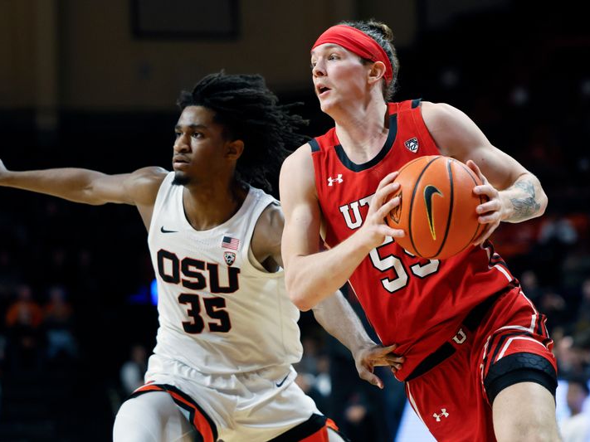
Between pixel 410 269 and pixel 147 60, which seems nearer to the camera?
pixel 410 269

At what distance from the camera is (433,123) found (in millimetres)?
3644

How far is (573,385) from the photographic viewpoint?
7.81 m

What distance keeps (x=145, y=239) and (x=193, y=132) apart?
12.2m

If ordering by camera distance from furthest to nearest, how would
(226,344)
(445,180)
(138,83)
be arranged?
(138,83), (226,344), (445,180)

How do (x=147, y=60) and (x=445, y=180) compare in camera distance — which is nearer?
(x=445, y=180)

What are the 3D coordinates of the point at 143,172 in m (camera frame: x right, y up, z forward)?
(-0.75, 0.24, 4.62)

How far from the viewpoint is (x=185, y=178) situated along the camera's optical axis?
14.5ft

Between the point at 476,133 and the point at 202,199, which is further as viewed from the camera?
the point at 202,199

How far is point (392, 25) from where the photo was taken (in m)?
18.7

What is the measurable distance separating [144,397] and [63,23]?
47.3ft

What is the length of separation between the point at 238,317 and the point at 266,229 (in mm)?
428

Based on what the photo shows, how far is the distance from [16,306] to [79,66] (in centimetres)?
564

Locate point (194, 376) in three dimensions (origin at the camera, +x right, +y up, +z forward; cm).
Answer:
(-46, -71, 427)

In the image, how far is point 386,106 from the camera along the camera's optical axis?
12.6 ft

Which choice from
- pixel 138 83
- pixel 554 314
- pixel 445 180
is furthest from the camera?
pixel 138 83

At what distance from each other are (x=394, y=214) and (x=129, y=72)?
15.2m

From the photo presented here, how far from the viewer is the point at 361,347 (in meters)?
3.92

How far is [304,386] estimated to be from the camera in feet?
33.4

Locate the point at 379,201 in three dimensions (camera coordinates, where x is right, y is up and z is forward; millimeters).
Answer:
(278, 63, 3088)

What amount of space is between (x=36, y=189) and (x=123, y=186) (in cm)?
46

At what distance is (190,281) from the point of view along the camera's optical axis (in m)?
4.33

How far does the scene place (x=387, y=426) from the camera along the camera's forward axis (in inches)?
389
